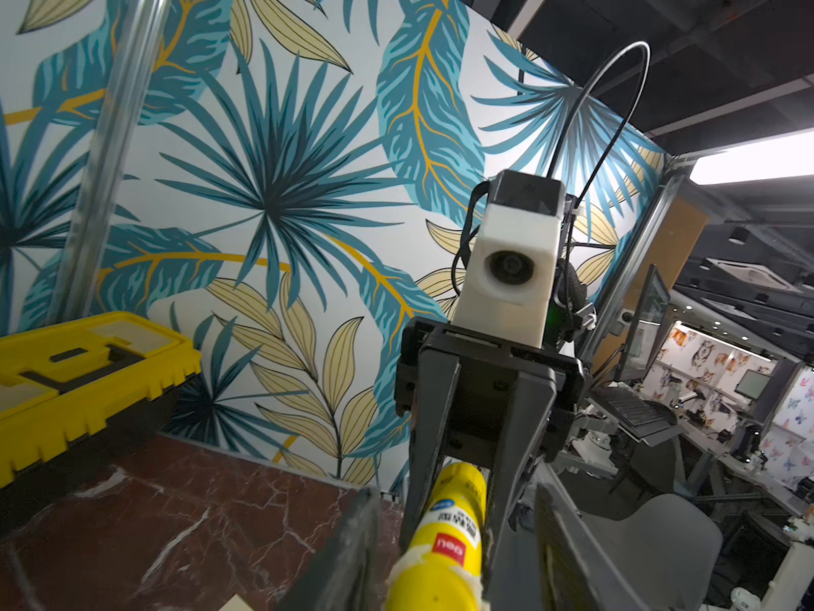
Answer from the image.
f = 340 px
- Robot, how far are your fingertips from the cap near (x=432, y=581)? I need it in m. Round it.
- The distance from the fingertips to the cap near (x=432, y=581) is 0.02 m.
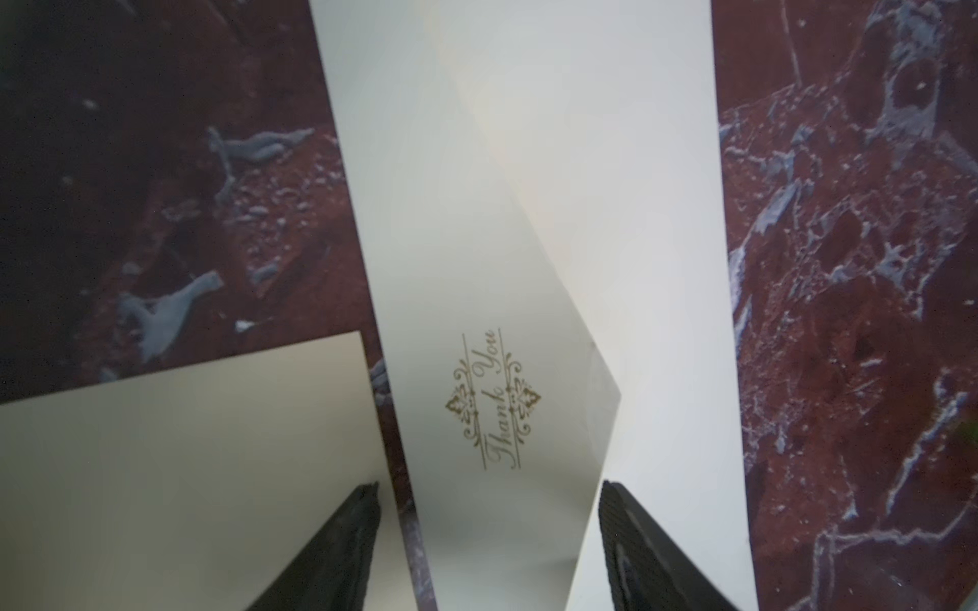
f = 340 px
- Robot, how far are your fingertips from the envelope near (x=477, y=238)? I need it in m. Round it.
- The distance from the fingertips to the envelope near (x=477, y=238) is 0.07 m.
